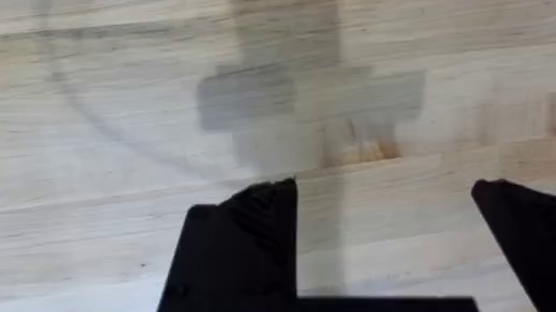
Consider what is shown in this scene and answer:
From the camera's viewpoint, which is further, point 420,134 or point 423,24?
point 420,134

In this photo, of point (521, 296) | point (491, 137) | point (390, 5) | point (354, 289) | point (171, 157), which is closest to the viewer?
point (390, 5)

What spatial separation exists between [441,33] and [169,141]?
244 millimetres

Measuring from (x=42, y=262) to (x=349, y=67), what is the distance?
1.053 feet

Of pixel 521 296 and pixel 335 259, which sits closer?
pixel 335 259

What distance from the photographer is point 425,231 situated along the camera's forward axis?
1.296 ft

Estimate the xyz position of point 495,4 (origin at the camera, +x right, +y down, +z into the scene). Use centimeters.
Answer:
(18.1, -12.6, 31.6)

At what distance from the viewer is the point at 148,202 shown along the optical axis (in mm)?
348

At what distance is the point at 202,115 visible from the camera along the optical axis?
32.5 centimetres

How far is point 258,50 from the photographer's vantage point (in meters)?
0.310

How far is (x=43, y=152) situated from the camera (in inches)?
12.68

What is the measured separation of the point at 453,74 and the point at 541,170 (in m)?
0.151

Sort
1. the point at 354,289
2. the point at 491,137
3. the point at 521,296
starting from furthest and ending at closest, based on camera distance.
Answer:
the point at 521,296 → the point at 354,289 → the point at 491,137

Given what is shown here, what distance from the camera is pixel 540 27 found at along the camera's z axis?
1.071 feet

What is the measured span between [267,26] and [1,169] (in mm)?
242

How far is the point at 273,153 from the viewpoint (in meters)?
0.344

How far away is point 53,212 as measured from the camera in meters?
0.342

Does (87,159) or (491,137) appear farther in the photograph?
(491,137)

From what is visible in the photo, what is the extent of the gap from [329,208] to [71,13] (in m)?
0.264

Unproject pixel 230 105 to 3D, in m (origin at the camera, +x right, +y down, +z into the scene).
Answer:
(-0.039, -0.042, 0.324)

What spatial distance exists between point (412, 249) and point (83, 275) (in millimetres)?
323

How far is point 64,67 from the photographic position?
0.983ft

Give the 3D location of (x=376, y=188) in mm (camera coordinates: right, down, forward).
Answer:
(95, 31, 369)
